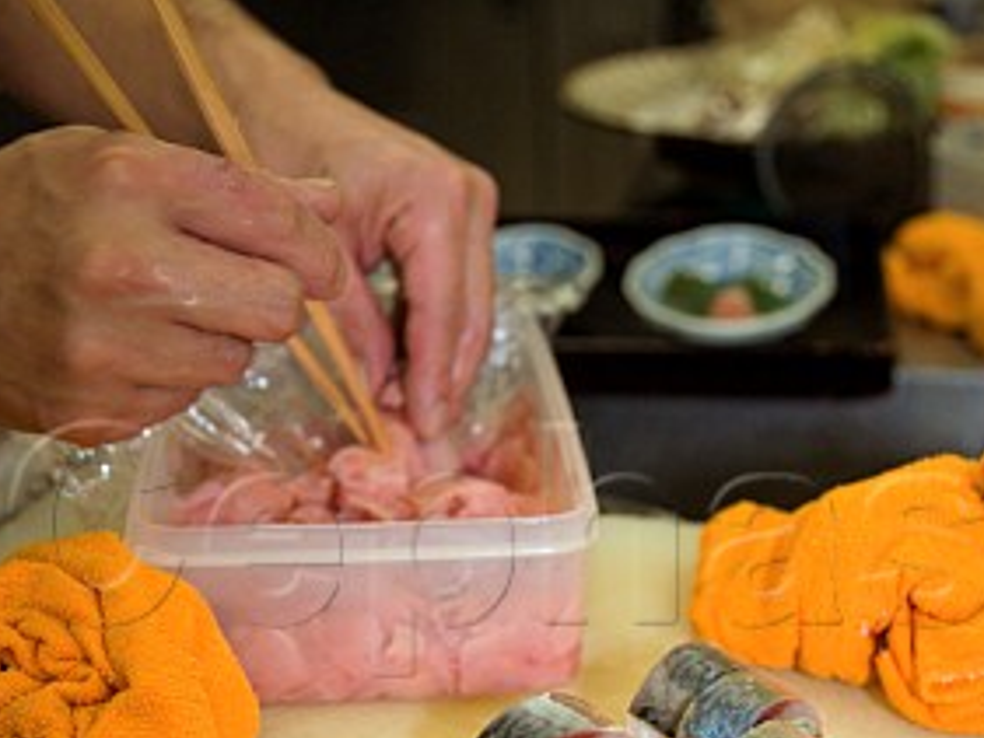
> Judging by the image, how wide do you think the plastic container @ (400, 571) is? In inches, please.
Around 5.1 in across.
> What would the small white bowl @ (730, 285) measure tip to tip? In inches, please.
About 3.8 in, I think.
> Which lies at the greater depth: the chopstick @ (204, 82) or the small white bowl @ (730, 285)?
The small white bowl is farther.
> Please tell me the depth of the plastic container @ (400, 571) as seen from the camera. In inches, please.
Approximately 31.1 in.
